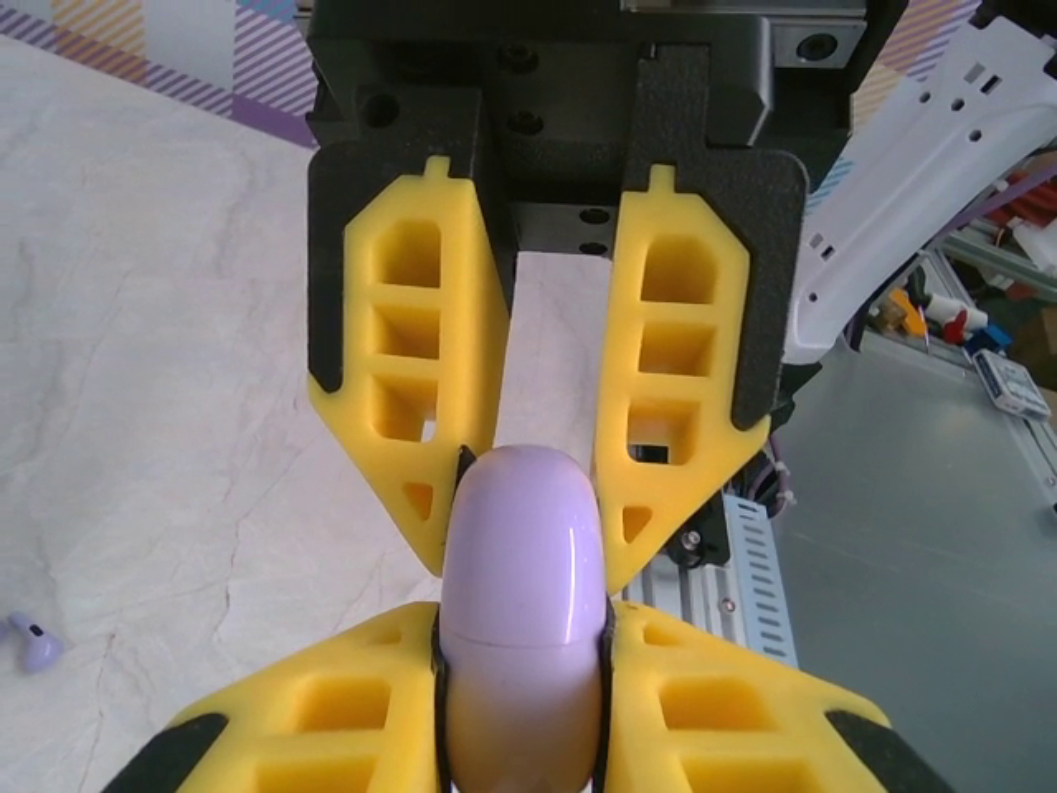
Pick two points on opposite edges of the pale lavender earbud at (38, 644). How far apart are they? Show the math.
Real span ~ 2.3 cm
Opposite edges: (32, 620), (45, 667)
Apparent span = sqrt((45 - 32)**2 + (667 - 620)**2) = 49 px
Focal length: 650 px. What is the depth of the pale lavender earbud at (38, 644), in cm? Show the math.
Distance from the camera = focal length * real span / apparent span = 650 * 2.3 / 49 = 30.5 cm
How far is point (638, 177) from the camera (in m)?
0.09
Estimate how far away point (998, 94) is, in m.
0.31
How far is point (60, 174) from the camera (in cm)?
49.9
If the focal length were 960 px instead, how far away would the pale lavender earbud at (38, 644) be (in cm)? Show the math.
Distance from the camera = focal length * real span / apparent span = 960 * 2.3 / 49 = 45.1 cm
